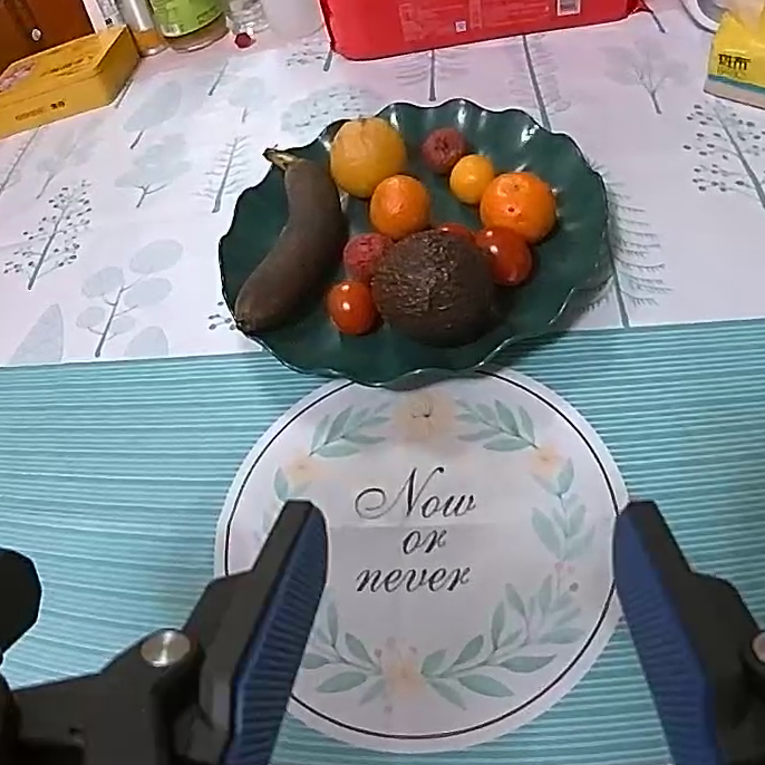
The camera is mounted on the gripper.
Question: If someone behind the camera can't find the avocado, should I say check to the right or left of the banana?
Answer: right

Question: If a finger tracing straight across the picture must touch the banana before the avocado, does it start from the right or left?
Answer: left

